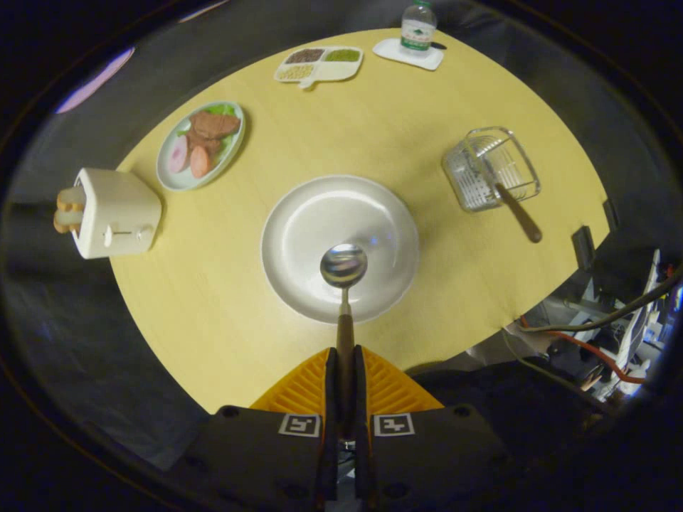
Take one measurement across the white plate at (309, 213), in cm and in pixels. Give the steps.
Physical size: about 21.0 cm
Opposite edges: (261, 249), (420, 249)
Size in the image = 420 - 261 = 159 px
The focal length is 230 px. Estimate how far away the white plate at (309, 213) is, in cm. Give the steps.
Depth = focal length * physical size / size in the image = 230 * 21.0 / 159 = 30.4 cm
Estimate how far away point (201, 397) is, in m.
0.401
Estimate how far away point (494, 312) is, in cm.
30.0
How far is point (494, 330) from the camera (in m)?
0.302
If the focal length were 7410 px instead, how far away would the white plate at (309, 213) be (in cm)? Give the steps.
Depth = focal length * physical size / size in the image = 7410 * 21.0 / 159 = 978.7 cm
